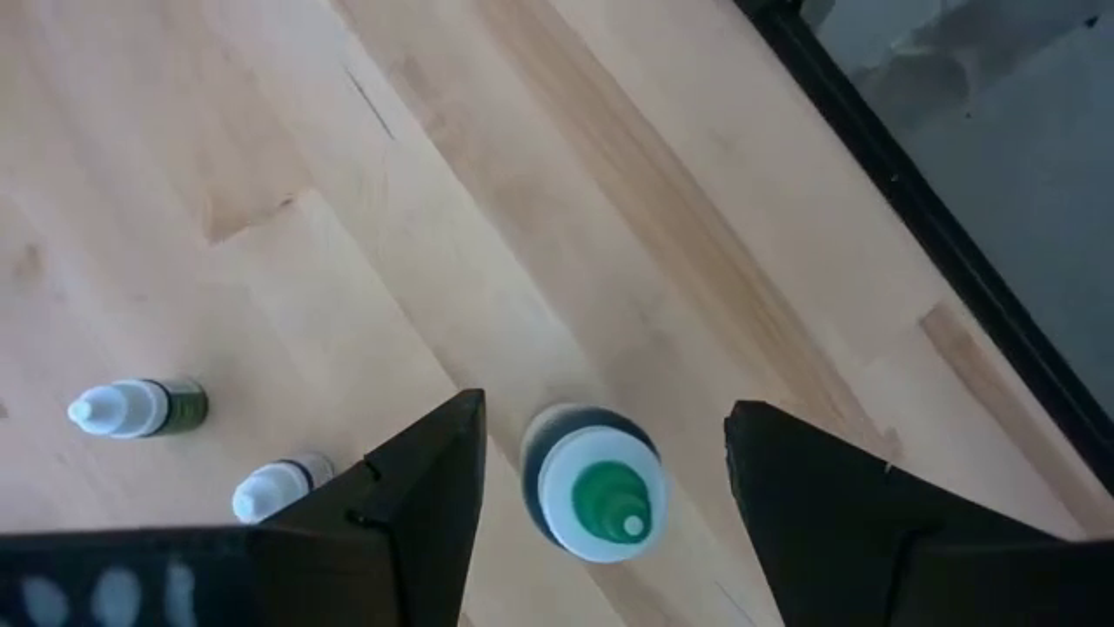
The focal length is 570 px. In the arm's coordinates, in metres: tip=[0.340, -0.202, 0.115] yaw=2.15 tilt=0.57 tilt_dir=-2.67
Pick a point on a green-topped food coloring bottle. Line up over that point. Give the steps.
Green-topped food coloring bottle: at (594, 497)
Spot straight below the gripper: (605, 419)
Offset right in the picture: about -0.003 m
Offset up in the picture: about -0.015 m
Picture right, in the arm's axes = (cos(yaw), sin(yaw)) = (cos(2.15), sin(2.15)) = (-0.547, 0.837)
Picture up, in the arm's axes = (-sin(yaw), cos(yaw)) = (-0.837, -0.547)
Move = offset right * picture right + offset up * picture up = -0.003 * (-0.547, 0.837) + (-0.015) * (-0.837, -0.547) = (0.014, 0.006) m
Goal = tip + move = (0.340, -0.202) + (0.014, 0.006) = (0.354, -0.196) m
Distance to move = sqrt(0.014^2 + 0.006^2) = 0.015 m
Lined up already (within 0.02 m)? 0.015 < 0.02, so yes
